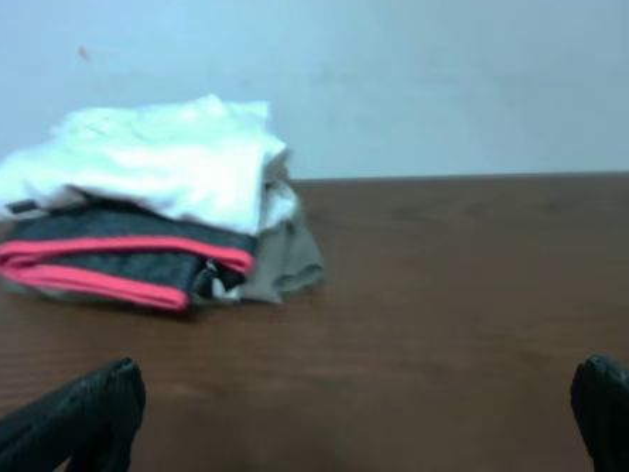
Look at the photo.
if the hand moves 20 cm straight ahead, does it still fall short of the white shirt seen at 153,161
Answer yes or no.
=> Yes.
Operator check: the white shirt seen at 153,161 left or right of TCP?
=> Left.
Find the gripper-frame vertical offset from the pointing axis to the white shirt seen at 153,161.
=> Down: 4.2 cm.
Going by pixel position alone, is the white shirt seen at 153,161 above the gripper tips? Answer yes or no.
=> Yes.
